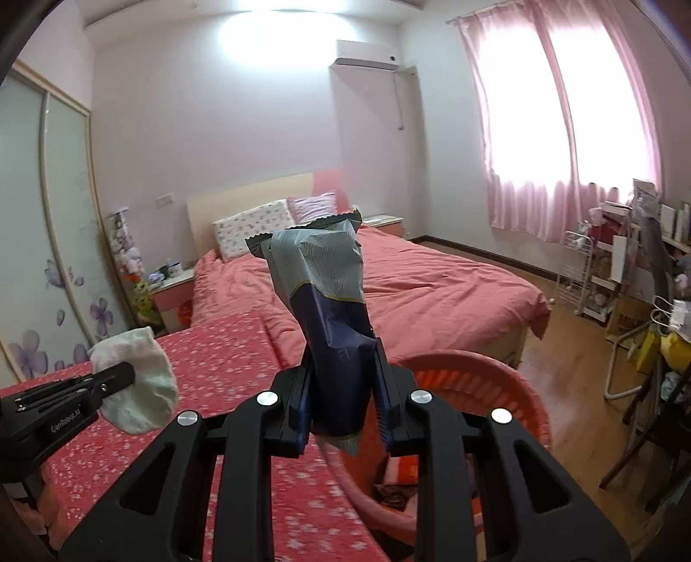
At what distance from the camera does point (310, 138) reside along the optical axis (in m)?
2.27

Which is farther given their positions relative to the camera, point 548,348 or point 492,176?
point 492,176

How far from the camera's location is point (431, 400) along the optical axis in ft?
0.24

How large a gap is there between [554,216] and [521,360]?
4.165 feet

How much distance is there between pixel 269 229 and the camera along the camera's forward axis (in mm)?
2084

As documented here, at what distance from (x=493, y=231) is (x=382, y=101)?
1.84 m

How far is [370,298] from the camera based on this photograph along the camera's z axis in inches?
43.54

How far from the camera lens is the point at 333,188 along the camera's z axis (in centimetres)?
244.4

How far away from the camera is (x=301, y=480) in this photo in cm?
20.7

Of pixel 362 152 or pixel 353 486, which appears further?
pixel 362 152

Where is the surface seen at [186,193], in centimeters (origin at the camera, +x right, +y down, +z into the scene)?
(-137.2, -74.9, 190.6)

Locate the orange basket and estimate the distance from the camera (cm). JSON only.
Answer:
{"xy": [484, 376], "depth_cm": 34.0}

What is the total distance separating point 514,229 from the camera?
6.718 ft

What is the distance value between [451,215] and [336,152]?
1429 millimetres

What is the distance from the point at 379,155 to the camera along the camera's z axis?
2660mm

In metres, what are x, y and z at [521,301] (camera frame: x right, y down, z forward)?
(0.710, 0.081, 0.908)

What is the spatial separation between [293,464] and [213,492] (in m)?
0.10

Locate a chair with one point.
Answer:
(656, 425)

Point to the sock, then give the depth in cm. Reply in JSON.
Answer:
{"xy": [138, 380], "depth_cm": 14.3}

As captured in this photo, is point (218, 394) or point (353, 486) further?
point (218, 394)
